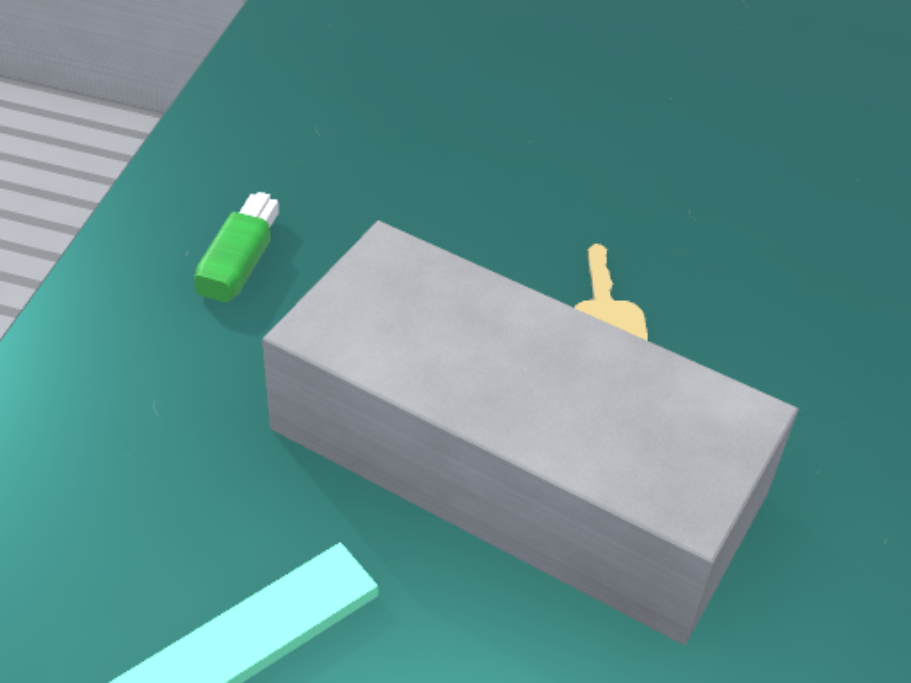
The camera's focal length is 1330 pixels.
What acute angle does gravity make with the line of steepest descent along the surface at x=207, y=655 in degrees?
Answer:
90
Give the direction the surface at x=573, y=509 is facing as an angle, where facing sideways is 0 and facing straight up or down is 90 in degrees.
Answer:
0
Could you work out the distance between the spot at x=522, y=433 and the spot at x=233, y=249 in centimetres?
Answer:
16
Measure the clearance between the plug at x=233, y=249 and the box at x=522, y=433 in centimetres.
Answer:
5
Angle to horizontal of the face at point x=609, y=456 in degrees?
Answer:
0
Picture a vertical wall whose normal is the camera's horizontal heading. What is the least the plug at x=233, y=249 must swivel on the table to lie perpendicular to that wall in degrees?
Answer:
14
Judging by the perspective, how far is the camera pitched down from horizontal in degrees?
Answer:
47
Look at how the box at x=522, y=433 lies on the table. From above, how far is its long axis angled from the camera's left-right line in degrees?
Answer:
31
